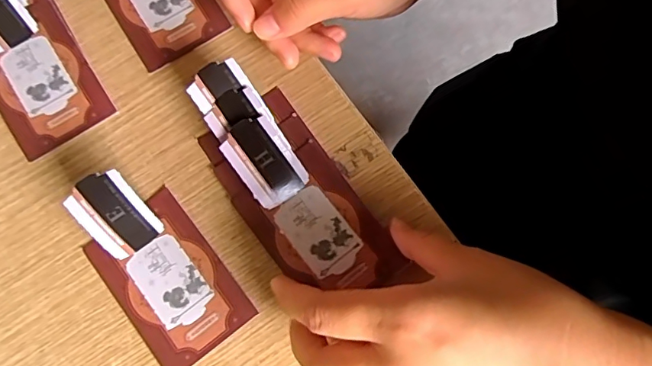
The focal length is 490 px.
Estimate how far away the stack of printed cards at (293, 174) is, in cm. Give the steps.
Endpoints: (204, 66), (377, 287)
Actual size ≈ 14.7 cm
Size in the image = sqrt((377 - 204)^2 + (287 - 66)^2) = 281 px
Distance = focal length * actual size / size in the image = 490 * 14.7 / 281 = 25.6 cm
